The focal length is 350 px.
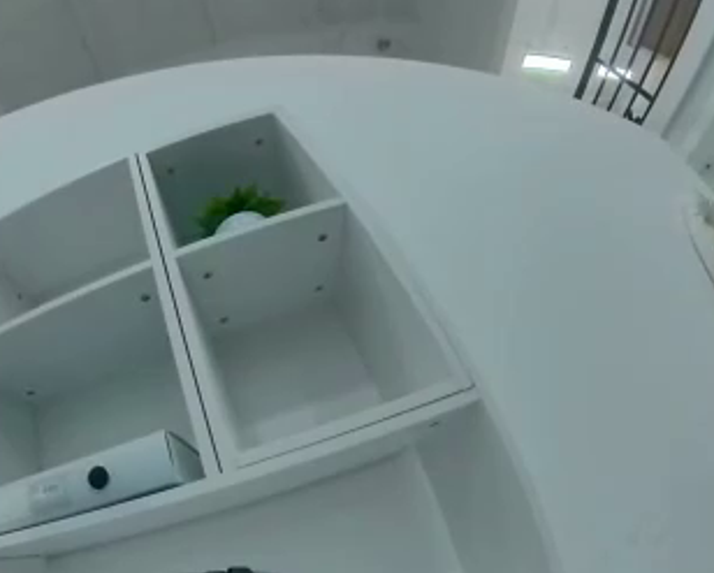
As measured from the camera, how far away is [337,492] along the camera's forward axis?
495 millimetres

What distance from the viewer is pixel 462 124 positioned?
3.814 feet

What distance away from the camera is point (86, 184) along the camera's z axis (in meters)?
0.569

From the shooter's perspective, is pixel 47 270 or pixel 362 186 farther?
pixel 362 186

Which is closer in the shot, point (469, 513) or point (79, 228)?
point (469, 513)

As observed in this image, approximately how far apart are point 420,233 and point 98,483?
0.752 metres

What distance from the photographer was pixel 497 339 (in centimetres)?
67.2

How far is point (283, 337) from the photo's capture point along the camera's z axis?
0.647m

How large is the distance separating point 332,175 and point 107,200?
1.481 ft

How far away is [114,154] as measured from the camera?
1.011 m

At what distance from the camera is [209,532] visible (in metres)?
0.418

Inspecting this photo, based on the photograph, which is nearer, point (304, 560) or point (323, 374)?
point (304, 560)

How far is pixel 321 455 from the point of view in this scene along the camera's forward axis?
1.025 ft

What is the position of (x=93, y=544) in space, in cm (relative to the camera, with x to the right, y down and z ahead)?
(-39.4, 39.2, 33.8)

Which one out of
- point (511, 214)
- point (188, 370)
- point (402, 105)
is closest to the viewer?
point (188, 370)

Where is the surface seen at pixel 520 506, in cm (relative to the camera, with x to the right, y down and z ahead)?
(19.4, 21.8, 34.2)

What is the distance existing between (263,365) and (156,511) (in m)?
0.354

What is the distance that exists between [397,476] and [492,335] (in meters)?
0.313

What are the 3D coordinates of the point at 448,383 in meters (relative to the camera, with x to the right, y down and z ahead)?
(0.101, 0.099, 0.382)

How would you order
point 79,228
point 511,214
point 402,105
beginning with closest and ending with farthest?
point 79,228 → point 511,214 → point 402,105

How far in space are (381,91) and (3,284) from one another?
1284 mm

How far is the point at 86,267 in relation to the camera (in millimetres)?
673

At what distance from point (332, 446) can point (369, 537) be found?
0.270m
